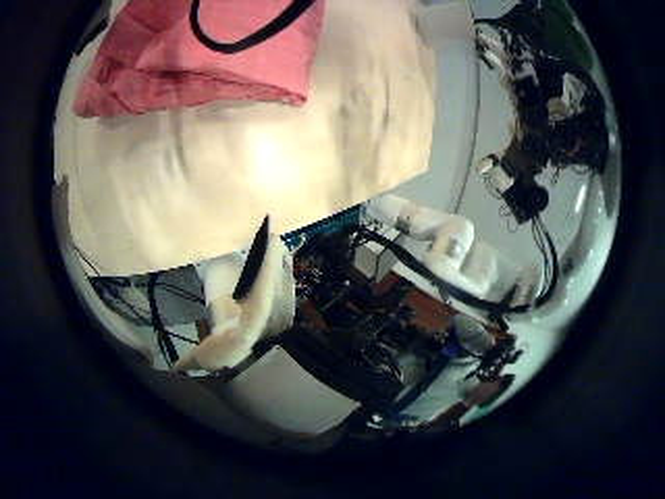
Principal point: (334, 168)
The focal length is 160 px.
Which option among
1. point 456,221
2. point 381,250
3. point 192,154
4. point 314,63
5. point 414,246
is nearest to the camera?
point 192,154

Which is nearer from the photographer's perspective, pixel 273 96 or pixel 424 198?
pixel 273 96

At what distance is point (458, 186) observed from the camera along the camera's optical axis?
3.042 feet

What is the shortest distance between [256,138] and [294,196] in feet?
0.405

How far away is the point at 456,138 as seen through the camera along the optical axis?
2.864 feet

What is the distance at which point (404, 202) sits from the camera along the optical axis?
0.431 meters

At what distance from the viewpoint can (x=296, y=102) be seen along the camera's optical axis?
0.219m

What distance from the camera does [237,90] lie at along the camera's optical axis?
153mm

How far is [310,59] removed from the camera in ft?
0.631

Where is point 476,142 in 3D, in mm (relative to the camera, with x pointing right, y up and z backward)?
(898, 165, -766)

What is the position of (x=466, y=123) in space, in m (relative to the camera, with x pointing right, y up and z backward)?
(0.843, 0.287, -0.795)

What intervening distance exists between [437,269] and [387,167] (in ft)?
0.971

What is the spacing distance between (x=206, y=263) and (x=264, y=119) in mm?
279

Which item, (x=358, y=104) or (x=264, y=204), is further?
(x=358, y=104)

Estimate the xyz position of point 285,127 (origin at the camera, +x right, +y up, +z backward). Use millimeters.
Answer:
(-78, 65, -240)

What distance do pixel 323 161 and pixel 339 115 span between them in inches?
3.75

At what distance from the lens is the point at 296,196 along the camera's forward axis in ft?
0.932

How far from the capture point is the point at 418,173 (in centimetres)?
62.4

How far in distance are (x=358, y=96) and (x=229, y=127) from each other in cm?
25.3

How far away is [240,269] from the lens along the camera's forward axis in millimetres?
221

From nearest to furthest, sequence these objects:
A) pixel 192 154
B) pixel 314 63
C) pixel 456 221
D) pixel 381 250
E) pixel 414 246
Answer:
pixel 192 154, pixel 314 63, pixel 456 221, pixel 381 250, pixel 414 246

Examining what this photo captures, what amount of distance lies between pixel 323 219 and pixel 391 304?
0.262 m

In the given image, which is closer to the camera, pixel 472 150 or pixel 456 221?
pixel 456 221
